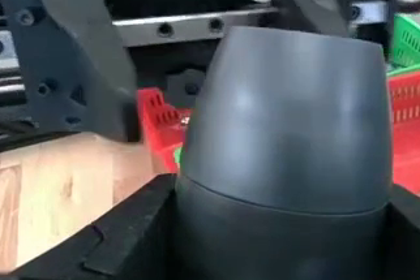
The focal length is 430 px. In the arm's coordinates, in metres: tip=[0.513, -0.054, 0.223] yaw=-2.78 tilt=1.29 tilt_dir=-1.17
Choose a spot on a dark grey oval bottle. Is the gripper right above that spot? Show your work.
Dark grey oval bottle: pixel (282, 175)
Spot straight below the gripper: (269, 190)
Offset right in the picture ≈ 0.003 m
Offset up in the picture ≈ -0.025 m (as if seen from straight overhead; perspective puts the point's pixel above the landing spot)
Picture right, in the arm's axes = (cos(yaw), sin(yaw)) = (cos(-2.78), sin(-2.78)) = (-0.935, -0.354)
Picture up, in the arm's axes = (-sin(yaw), cos(yaw)) = (0.354, -0.935)
Move = offset right × picture right + offset up × picture up = 0.003 × (-0.935, -0.354) + (-0.025) × (0.354, -0.935) = (-0.012, 0.022) m
Target = tip + move = (0.513, -0.054) + (-0.012, 0.022) = (0.501, -0.032) m
Distance to move = √((-0.012)² + 0.022²) = 0.025 m
Lined up (within 0.02 m)? 0.025 ≥ 0.02, so no
